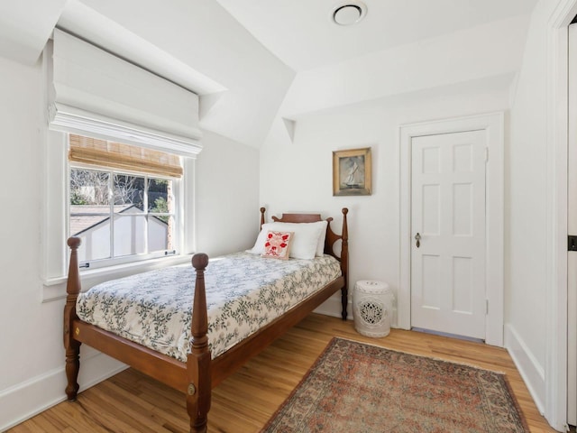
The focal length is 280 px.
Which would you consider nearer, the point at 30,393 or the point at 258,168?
the point at 30,393

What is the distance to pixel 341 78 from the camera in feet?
8.72

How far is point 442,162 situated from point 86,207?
2.98m

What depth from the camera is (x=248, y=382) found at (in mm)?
1934

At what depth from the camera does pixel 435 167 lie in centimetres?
267

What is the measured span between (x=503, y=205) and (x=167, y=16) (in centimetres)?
289

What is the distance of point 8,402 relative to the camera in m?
1.54

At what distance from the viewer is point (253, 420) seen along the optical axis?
1.58m

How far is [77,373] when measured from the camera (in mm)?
1732

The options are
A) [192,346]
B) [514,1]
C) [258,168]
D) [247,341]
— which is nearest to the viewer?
[192,346]

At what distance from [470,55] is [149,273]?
2972 mm

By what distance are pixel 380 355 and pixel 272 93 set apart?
2.61 m

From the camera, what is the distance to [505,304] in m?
2.41

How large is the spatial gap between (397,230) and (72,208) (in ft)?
8.90

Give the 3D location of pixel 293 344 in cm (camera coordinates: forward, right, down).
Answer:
(249, 4, 113)

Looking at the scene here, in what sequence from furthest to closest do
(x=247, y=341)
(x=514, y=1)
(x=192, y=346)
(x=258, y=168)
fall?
(x=258, y=168), (x=514, y=1), (x=247, y=341), (x=192, y=346)

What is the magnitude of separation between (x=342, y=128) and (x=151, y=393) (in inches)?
114

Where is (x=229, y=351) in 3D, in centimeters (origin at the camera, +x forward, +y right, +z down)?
(139, -29, 67)

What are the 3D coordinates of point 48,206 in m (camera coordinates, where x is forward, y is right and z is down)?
(1.72, -1.47, -0.06)

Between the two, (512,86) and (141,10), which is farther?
(512,86)

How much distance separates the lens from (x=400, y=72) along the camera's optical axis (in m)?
2.45

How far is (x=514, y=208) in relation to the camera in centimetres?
227

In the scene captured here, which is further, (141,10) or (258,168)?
(258,168)
